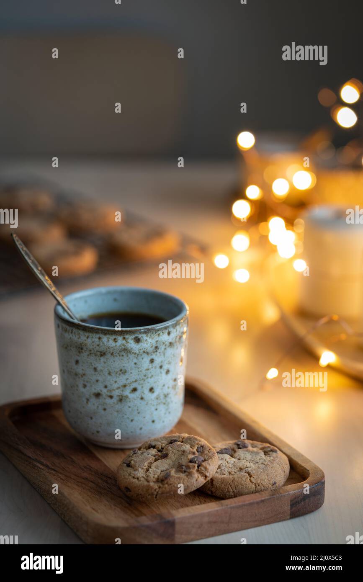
1. How wide does the speckled glaze mug near 122,366 measure in cm?
7.6
2. length the mug rim near 124,330 please
Measure in cm.
8.2
3. What would the chocolate chip cookie near 167,467 measure tip to tip in cm?
5.7
4. What's the distance from my viewpoint to the speckled glaze mug near 122,366 in cm?
59.7
5. Guess how far the metal spoon is from the lens. Measure in cm.
61.7
